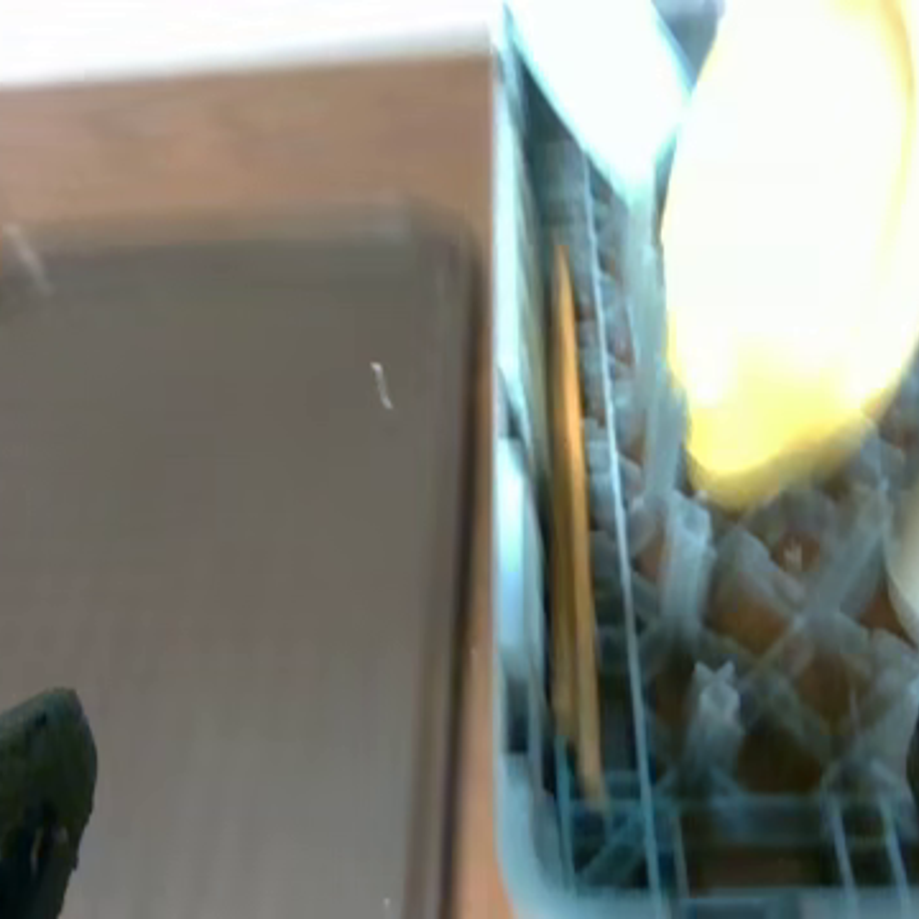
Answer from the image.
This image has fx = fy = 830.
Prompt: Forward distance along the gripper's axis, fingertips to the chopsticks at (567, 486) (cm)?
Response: 23 centimeters

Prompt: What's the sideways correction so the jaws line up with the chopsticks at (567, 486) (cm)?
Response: right by 3 centimeters

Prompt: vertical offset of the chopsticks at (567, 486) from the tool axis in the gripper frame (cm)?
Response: down by 8 centimeters

